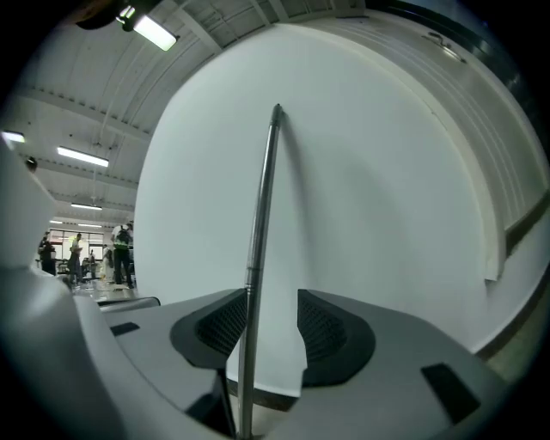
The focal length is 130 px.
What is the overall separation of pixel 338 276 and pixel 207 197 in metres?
0.32

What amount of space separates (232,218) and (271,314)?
8.09 inches

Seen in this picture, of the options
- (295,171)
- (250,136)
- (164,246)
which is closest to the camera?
(295,171)

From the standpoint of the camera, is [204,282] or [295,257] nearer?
[295,257]

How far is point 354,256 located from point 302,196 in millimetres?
127

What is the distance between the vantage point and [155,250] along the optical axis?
0.41 metres

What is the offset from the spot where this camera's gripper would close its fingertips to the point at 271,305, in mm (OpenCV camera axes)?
(4, 106, 111)

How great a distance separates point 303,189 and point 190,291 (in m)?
0.41

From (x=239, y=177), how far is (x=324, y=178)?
17.0 cm

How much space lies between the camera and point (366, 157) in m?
0.18

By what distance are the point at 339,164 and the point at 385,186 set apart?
8.4cm

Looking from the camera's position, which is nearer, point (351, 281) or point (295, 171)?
point (351, 281)

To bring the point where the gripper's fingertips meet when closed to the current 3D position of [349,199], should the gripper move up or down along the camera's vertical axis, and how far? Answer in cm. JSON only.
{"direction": "up", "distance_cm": 8.6}

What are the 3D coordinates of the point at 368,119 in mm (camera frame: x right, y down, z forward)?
(178, -192, 174)

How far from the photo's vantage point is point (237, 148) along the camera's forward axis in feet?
0.90

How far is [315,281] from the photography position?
0.19 m

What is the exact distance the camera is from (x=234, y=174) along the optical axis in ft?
0.88

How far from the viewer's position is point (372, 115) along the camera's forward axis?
0.17 metres

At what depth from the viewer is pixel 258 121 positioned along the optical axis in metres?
0.26

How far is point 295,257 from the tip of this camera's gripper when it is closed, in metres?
0.11

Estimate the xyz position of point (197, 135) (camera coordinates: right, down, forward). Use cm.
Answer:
(-25.9, -29.0, 35.5)

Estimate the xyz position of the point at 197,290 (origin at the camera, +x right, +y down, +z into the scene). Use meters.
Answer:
(-0.211, 0.192, 0.303)

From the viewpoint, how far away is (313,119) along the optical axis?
21.1cm

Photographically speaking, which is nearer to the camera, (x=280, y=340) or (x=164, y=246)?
(x=280, y=340)

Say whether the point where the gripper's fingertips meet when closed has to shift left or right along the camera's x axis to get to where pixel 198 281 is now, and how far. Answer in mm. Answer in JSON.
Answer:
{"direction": "left", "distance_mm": 193}

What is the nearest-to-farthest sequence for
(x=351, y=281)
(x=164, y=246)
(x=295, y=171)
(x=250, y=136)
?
(x=351, y=281), (x=295, y=171), (x=250, y=136), (x=164, y=246)

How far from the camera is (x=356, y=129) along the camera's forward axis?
182mm
